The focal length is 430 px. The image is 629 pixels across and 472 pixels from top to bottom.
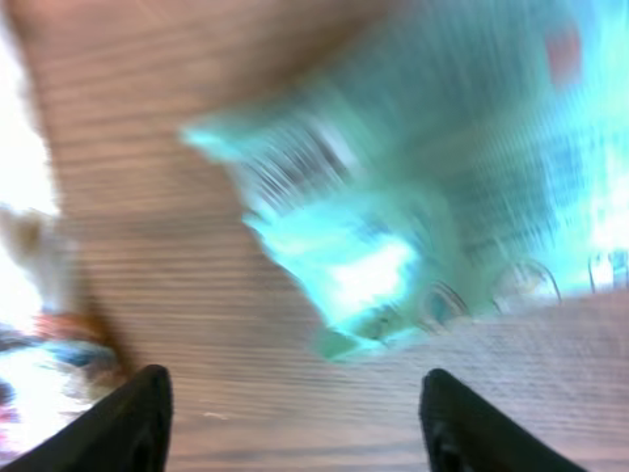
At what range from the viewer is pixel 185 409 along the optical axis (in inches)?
6.69

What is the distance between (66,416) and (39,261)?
2.20 inches

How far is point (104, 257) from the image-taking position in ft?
0.486

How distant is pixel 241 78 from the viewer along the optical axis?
113 mm

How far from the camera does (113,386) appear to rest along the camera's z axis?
15.9 centimetres

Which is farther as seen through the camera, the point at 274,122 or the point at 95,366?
the point at 95,366

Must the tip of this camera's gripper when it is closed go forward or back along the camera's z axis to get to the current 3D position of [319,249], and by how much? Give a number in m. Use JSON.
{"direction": "forward", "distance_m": 0.033}

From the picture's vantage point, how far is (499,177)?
0.355ft

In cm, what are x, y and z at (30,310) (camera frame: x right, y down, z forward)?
(-9.8, 2.5, 14.2)

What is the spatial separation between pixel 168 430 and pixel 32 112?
10.7cm

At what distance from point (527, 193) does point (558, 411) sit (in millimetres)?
71

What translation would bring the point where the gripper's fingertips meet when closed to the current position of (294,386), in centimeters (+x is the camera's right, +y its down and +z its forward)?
(-0.4, 1.9, 5.7)

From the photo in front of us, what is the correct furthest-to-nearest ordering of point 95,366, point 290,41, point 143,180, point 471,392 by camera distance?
point 95,366 > point 143,180 > point 290,41 > point 471,392

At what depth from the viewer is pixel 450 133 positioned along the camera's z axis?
107 mm

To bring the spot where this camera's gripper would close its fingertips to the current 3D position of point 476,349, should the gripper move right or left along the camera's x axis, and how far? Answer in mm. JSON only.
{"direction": "right", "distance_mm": 52}

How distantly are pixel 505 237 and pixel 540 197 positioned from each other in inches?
0.53

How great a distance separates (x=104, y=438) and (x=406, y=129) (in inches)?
3.62

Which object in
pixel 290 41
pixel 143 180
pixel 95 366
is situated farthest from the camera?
pixel 95 366

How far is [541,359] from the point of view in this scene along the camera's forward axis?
126 millimetres

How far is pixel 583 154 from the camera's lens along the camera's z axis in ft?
0.334

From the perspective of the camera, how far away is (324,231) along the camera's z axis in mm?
125

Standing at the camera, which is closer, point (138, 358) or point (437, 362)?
point (437, 362)

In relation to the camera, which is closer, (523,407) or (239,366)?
(523,407)

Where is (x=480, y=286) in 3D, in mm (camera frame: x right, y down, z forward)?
(46, 14, 121)

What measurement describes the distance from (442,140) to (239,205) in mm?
60

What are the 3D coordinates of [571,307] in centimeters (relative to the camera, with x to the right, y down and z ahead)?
(7.0, 1.9, 11.8)

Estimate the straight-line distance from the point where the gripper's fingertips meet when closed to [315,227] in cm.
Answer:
4.8
